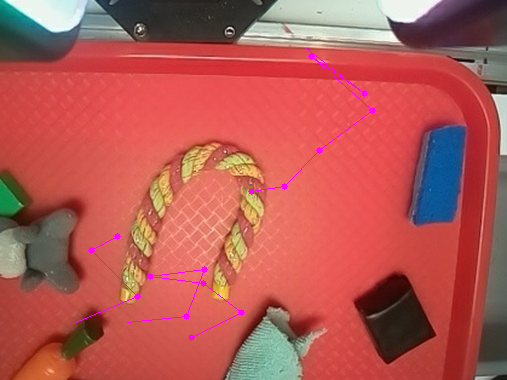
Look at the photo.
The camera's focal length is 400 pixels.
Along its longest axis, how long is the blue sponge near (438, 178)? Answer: 67 millimetres.
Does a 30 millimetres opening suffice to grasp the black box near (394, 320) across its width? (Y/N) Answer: N.
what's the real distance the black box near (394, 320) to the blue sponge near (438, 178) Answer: 102 millimetres.
